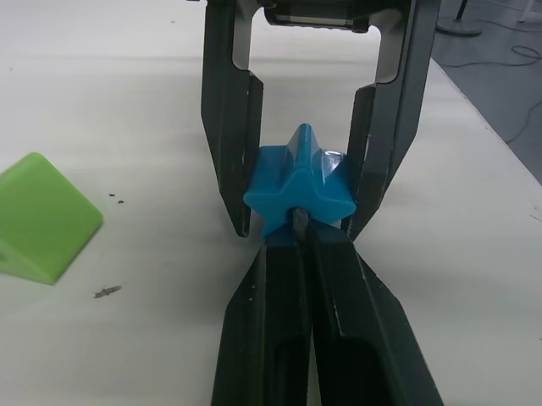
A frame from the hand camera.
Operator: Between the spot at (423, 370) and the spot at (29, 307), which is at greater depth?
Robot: spot at (29, 307)
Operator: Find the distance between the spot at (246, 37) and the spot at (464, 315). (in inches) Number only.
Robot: 4
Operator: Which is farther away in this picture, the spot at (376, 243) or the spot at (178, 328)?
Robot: spot at (376, 243)
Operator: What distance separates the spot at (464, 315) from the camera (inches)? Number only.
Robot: 4
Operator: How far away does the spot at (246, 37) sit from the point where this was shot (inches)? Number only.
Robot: 4
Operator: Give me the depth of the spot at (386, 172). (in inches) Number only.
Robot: 4
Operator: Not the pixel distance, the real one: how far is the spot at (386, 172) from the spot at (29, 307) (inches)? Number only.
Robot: 4
